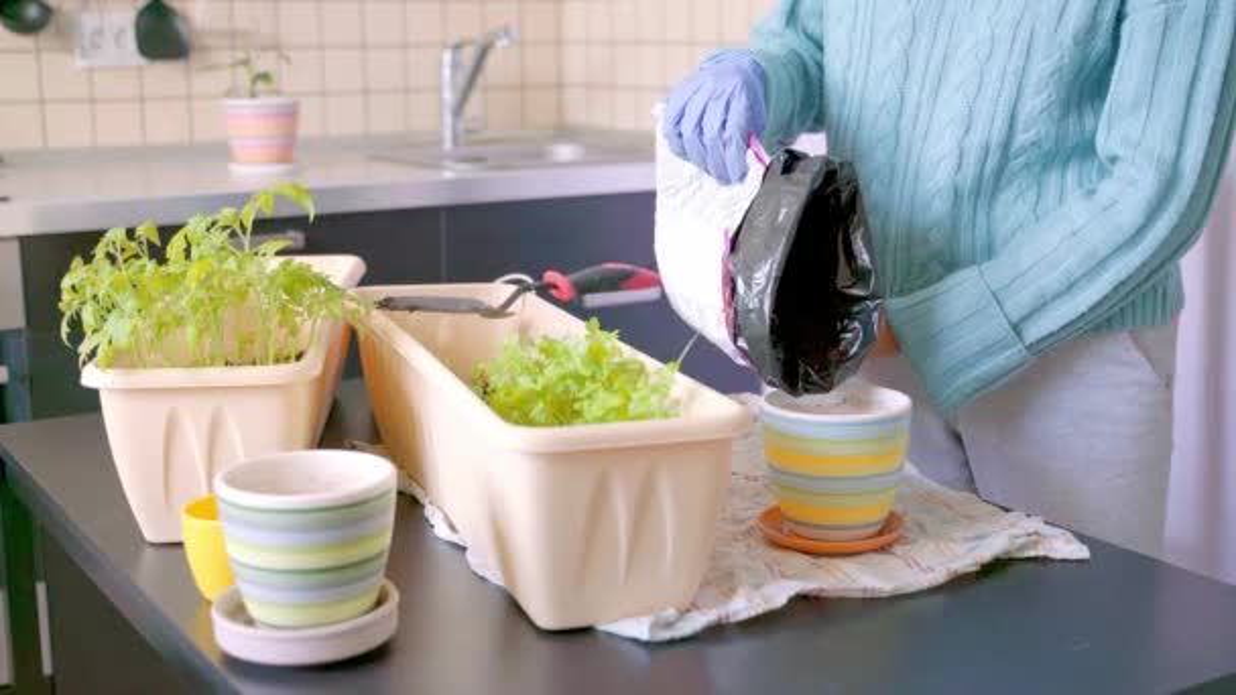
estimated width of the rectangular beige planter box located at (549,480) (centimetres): 21.9
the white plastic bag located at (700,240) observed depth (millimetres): 2387
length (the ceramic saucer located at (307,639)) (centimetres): 15.0
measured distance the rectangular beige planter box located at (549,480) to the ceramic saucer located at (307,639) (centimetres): 23.7
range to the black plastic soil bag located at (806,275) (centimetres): 230.6
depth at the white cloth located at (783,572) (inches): 87.6
